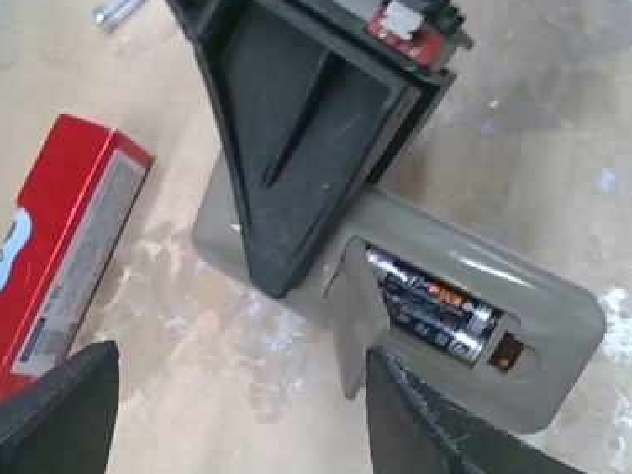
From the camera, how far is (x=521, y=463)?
0.085 m

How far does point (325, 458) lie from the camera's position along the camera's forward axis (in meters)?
0.284

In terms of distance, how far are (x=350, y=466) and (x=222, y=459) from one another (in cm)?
6.1

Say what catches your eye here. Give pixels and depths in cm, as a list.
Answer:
- red box [39,274]: 30.5 cm
- batteries [442,313]: 19.0 cm

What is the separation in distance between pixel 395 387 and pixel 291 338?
188 mm

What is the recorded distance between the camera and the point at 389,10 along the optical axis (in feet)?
0.534

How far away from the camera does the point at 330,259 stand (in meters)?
0.203

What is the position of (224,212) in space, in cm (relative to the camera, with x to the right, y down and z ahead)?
(-3.1, -0.8, 21.7)

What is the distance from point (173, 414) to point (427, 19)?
22.4 centimetres

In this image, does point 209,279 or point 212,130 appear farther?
point 212,130

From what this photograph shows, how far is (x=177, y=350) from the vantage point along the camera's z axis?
32.1cm

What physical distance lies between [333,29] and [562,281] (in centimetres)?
9.3

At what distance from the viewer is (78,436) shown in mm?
113

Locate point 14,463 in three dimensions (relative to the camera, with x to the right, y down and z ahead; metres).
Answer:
(-0.040, 0.030, 0.084)

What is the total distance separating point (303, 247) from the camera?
7.77 inches

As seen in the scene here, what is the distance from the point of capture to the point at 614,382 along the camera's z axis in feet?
0.840

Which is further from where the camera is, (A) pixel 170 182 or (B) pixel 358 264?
(A) pixel 170 182

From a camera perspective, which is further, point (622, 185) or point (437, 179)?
point (437, 179)
